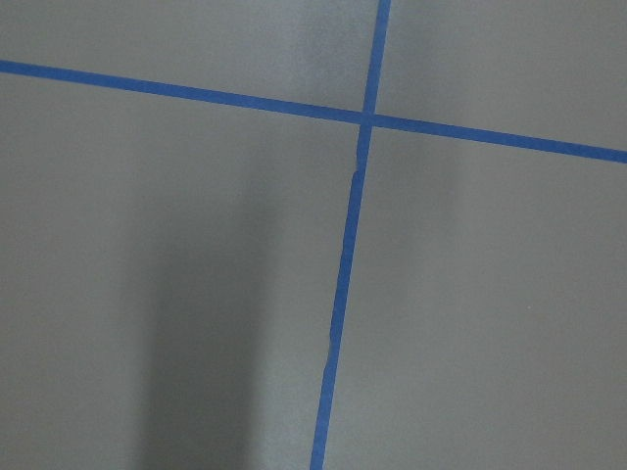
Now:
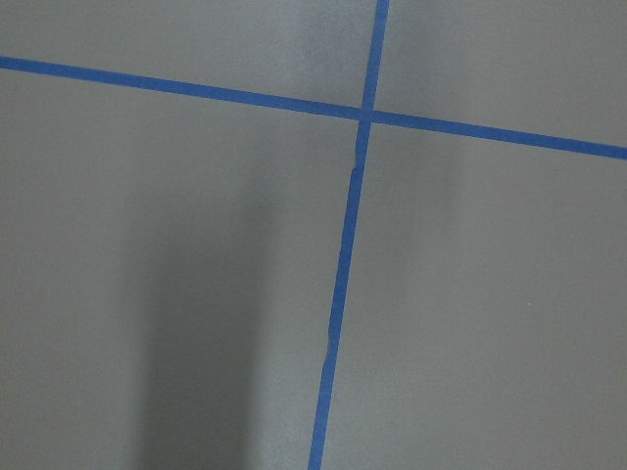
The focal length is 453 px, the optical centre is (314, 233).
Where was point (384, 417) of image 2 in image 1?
[385, 420]
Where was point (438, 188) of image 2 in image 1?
[439, 192]
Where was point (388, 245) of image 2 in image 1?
[389, 249]
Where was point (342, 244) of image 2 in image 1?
[343, 248]
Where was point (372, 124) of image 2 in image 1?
[373, 128]
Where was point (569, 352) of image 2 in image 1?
[569, 355]
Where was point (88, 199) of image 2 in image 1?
[90, 203]
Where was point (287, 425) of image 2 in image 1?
[288, 428]
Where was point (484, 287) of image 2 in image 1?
[485, 290]
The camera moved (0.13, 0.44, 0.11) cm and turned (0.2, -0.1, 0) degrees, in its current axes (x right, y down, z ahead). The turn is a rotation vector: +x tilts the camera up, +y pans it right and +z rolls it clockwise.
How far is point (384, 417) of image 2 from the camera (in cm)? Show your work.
Match in image 1: (385, 420)
Lens distortion: small
Without the rotation = (385, 420) rotated by (-0.2, 0.1, 0) degrees = (386, 422)
Parallax in y = 422 − 417 = 5 px, too small to triangulate
Depth by eye ≈ 36.0 cm
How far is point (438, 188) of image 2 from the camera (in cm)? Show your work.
Match in image 1: (439, 192)
Lens distortion: small
Without the rotation = (439, 192) rotated by (-0.2, 0.1, 0) degrees = (440, 194)
Parallax in y = 194 − 188 = 6 px, too small to triangulate
Depth by eye ≈ 36.8 cm
